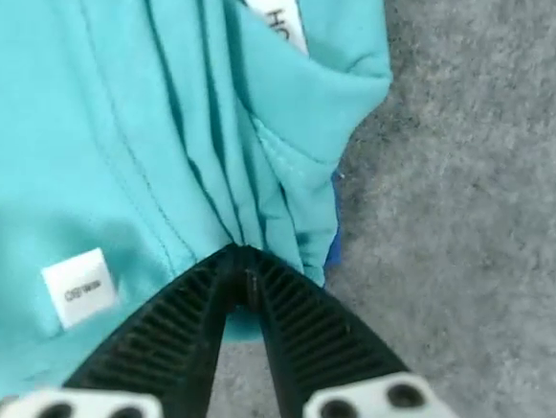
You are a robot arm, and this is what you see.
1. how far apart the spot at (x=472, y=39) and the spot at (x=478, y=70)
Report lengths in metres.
0.010 meters
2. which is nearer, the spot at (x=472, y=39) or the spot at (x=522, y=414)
the spot at (x=472, y=39)
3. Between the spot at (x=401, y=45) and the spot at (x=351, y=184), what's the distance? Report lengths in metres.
0.045 meters
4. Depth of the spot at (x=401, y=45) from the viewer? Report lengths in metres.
0.132 meters
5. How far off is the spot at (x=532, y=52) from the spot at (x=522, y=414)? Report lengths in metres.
0.144 meters
